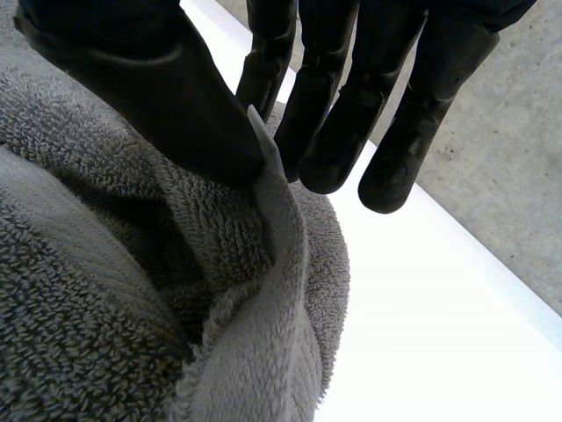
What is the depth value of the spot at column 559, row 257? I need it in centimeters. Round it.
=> 52 cm
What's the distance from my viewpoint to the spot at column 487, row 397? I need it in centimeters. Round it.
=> 29 cm
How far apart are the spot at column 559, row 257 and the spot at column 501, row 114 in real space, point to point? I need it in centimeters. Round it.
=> 23 cm
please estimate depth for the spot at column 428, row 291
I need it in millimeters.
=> 352 mm
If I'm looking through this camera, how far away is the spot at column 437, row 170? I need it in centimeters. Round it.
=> 59 cm
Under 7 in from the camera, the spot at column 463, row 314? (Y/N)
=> N
